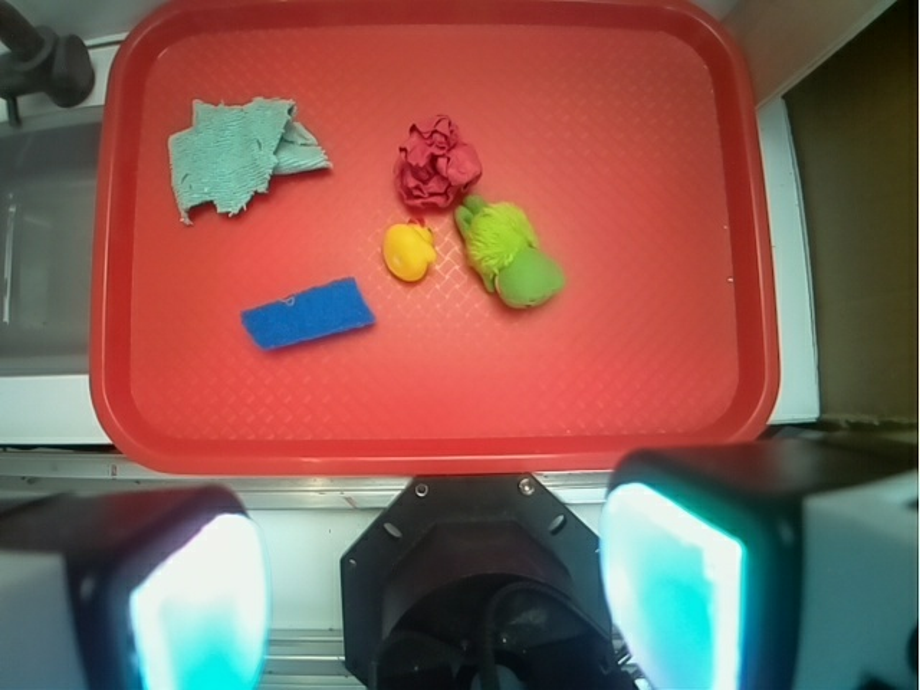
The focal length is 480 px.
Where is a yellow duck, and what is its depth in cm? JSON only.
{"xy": [408, 252], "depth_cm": 26.7}
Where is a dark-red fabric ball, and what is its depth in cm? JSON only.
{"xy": [436, 163], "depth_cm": 26.3}
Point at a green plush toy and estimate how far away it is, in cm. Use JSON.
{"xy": [508, 256], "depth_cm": 25.9}
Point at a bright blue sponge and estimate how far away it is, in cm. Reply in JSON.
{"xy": [306, 314], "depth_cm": 26.8}
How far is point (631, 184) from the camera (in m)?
0.29
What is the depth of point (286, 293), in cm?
28.4
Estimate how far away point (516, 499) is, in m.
0.26
